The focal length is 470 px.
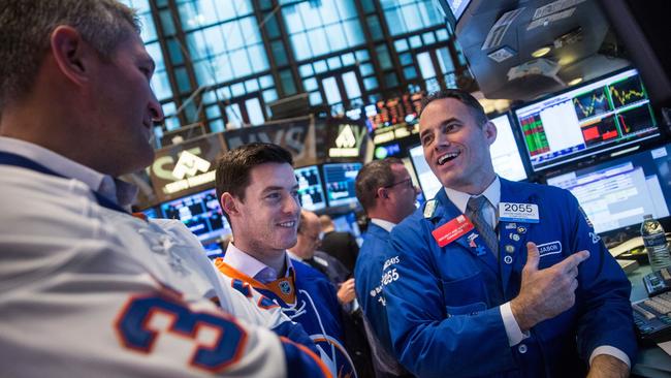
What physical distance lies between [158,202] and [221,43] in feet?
29.3

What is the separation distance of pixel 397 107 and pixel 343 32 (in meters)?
3.70

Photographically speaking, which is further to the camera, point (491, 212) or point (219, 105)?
point (219, 105)

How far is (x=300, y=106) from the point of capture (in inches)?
340

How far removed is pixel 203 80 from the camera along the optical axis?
50.8 ft

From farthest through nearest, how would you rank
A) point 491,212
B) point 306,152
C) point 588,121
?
point 306,152 > point 588,121 > point 491,212

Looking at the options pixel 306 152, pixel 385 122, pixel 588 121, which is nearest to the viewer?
pixel 588 121

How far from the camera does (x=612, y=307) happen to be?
61.1 inches

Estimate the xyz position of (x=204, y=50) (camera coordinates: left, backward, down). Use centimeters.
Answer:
(424, -1526, -451)

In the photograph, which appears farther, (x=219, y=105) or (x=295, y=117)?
(x=219, y=105)

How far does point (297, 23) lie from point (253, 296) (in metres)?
15.4

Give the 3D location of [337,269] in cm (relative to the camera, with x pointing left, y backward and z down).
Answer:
(-1, -401, 68)

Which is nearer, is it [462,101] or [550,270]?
[550,270]

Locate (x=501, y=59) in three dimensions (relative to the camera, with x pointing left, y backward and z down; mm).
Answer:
(-1025, -2910, -802)

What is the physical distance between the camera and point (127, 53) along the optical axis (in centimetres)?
88

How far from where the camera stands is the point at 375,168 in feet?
10.3

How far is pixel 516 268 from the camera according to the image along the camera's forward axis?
1.64m

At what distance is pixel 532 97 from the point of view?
13.3 feet

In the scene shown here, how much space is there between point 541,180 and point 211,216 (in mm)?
6004

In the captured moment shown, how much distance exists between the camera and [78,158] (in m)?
0.78

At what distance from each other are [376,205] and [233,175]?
1.22m

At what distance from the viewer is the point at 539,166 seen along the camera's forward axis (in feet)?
10.1

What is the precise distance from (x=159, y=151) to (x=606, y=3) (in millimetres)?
7064
